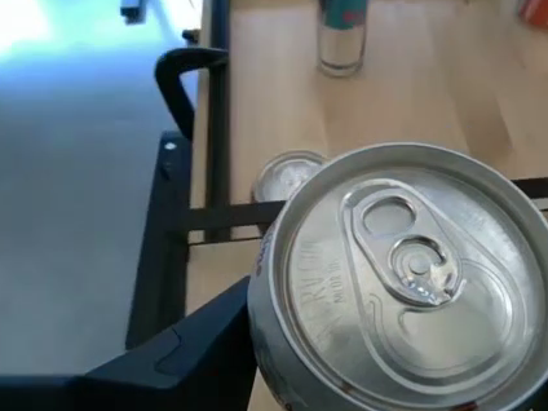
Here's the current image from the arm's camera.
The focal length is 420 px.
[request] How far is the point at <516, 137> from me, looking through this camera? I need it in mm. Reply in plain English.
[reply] In this image, the depth of the point at <516, 137> is roughly 408 mm.
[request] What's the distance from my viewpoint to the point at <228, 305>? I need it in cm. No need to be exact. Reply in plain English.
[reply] Seen from the camera, the point at <228, 305> lies at a depth of 9 cm.
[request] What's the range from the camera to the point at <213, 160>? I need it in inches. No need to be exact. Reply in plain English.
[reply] The point at <213, 160> sits 17 in from the camera.
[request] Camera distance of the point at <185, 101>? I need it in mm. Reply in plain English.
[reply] The point at <185, 101> appears at a camera distance of 495 mm.
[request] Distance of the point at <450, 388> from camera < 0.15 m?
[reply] yes
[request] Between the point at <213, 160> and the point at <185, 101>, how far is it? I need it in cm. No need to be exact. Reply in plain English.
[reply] The actual distance between the point at <185, 101> and the point at <213, 160> is close to 11 cm.
